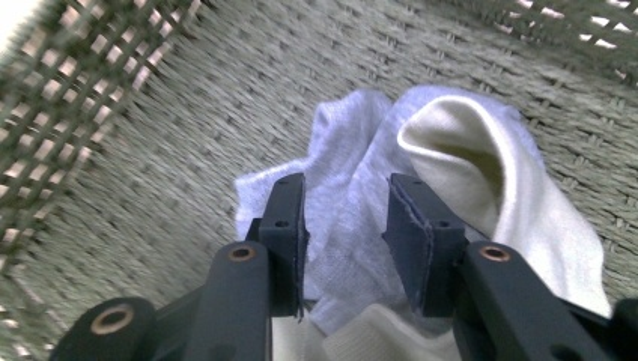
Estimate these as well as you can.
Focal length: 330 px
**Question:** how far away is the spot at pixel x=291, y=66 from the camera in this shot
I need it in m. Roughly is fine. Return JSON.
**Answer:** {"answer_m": 0.17}

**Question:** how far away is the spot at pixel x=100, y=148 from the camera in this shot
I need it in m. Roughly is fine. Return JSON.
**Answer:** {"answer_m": 0.18}

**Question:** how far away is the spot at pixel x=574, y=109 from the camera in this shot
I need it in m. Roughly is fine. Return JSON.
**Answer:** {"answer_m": 0.15}

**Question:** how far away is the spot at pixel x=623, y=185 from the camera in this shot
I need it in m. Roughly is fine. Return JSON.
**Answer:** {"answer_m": 0.14}

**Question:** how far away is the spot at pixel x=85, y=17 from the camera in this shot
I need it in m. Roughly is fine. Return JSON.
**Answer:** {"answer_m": 0.14}

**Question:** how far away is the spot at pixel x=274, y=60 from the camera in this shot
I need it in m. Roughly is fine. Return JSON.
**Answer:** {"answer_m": 0.18}

